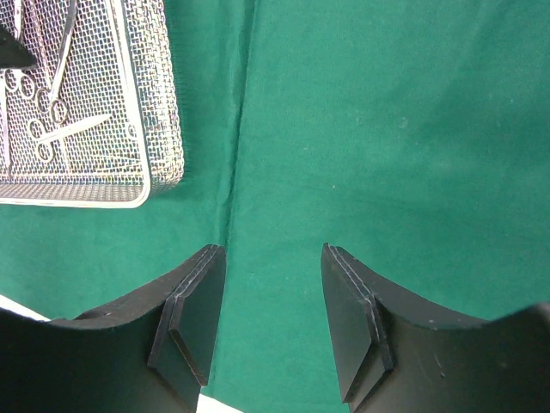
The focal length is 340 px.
Say the depth of the spot at x=225, y=365. Use a full sentence.
The spot at x=225, y=365 is at a depth of 39.3 centimeters.
the spot at x=381, y=304 further from lens than the spot at x=212, y=372
True or false?
false
Out of the spot at x=113, y=15 and the spot at x=105, y=164, which is closer in? Use a full sentence.
Of the spot at x=113, y=15 and the spot at x=105, y=164, nearest the camera position is the spot at x=113, y=15.
Depth to the spot at x=282, y=351, please. Use a full sentence.
Seen from the camera, the spot at x=282, y=351 lies at a depth of 35.8 centimeters.
